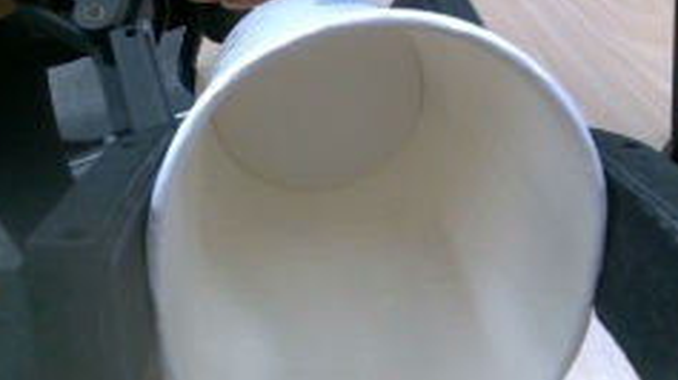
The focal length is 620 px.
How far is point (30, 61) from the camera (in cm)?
38.7
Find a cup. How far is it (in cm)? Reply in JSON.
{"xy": [376, 227], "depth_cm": 14.3}
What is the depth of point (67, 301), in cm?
6.3
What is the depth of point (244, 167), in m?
0.159
